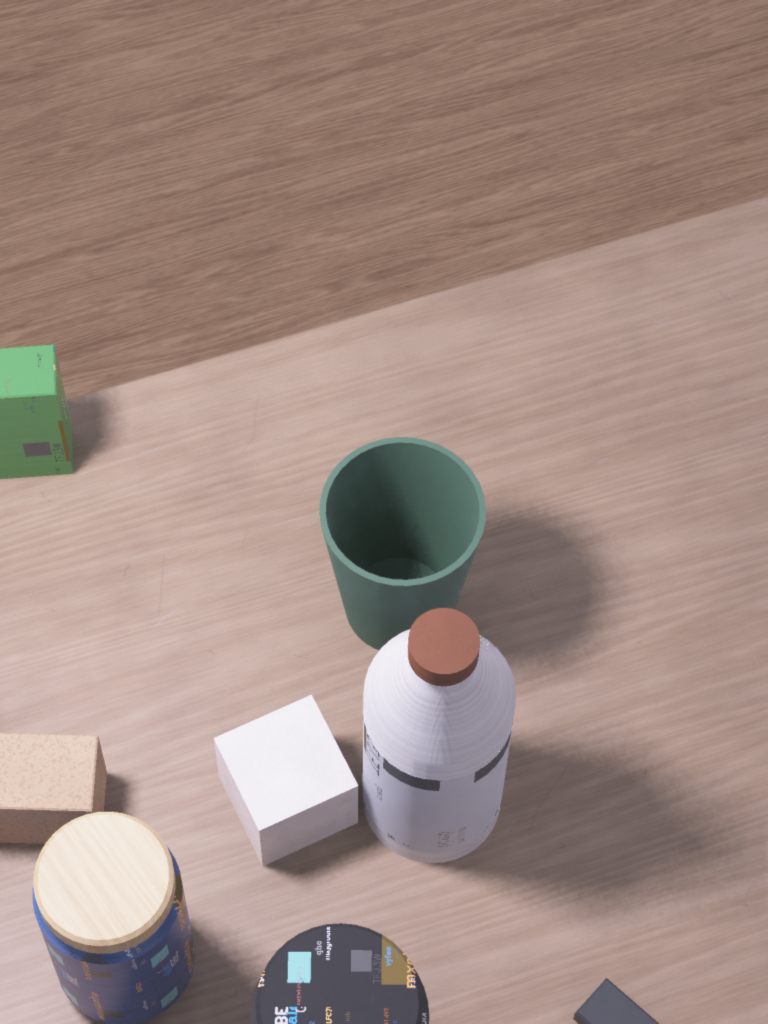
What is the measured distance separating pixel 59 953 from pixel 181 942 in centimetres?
5.9

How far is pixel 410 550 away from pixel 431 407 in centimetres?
9.0

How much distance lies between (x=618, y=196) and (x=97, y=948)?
1.438 m

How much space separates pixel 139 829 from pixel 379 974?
11.9 centimetres

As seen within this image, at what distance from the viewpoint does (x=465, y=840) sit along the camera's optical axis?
3.846 feet

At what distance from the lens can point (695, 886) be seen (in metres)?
1.187

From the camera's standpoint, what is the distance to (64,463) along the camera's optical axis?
4.169ft

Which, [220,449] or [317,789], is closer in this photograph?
[317,789]

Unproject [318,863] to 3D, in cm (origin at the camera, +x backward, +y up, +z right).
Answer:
(-119.0, -16.6, -3.1)

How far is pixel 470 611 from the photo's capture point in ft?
4.101

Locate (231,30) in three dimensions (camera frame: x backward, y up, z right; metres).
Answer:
(-2.447, 0.469, -0.148)

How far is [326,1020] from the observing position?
40.89 inches

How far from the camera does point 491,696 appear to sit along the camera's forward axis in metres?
1.071

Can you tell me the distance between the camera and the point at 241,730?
1.166 meters

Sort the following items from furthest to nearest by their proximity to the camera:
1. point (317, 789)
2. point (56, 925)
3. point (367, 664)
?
point (367, 664), point (317, 789), point (56, 925)

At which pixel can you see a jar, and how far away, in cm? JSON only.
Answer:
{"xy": [114, 917], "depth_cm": 105.2}

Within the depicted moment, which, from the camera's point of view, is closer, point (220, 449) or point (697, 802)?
point (697, 802)

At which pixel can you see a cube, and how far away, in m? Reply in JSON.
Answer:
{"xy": [287, 780], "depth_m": 1.155}

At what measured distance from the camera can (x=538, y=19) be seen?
2457 millimetres
